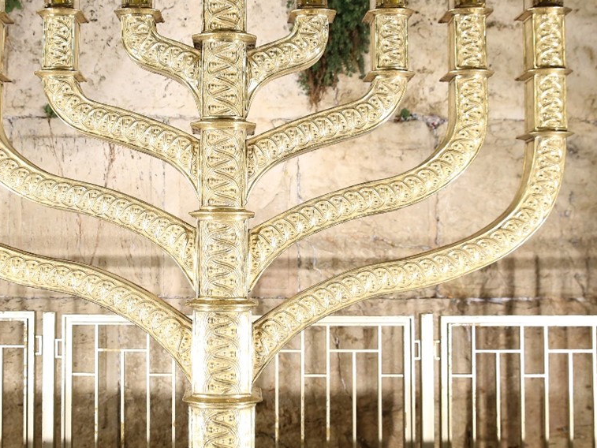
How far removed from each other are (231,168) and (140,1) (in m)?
0.54

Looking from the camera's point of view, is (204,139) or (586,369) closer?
(204,139)

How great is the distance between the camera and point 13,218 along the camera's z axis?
3325mm

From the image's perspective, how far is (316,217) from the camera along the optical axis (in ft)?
7.20

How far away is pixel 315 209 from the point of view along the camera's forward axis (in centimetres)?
220

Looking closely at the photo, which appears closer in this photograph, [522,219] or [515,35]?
[522,219]

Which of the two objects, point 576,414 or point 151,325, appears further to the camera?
point 576,414

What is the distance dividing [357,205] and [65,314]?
1.56m

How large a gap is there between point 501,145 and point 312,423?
1.50 meters

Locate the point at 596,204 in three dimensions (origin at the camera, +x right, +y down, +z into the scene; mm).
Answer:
(1324, -89, 3604)

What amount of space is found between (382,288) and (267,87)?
150 centimetres

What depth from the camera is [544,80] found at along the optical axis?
2255 millimetres

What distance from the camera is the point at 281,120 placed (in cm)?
347

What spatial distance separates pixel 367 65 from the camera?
3.53 metres

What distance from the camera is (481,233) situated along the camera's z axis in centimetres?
224

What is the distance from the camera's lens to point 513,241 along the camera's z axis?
2.26 meters

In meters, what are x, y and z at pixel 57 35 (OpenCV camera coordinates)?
(-0.68, -0.53, 2.09)

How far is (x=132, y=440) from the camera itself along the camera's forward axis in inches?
133

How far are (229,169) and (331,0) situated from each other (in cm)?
160

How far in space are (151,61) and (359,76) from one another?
1.53 m

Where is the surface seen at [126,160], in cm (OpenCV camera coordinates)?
(-77, -29, 338)
